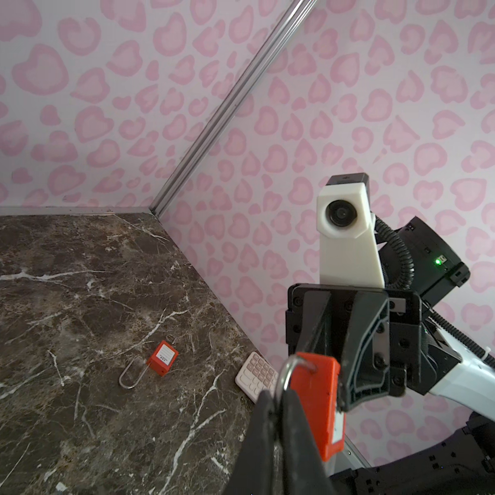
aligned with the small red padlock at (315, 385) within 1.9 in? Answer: Yes
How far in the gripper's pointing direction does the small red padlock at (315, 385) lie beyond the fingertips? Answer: Around 25 mm forward.
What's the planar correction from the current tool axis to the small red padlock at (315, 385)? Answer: It's 19 mm right and 22 mm down.
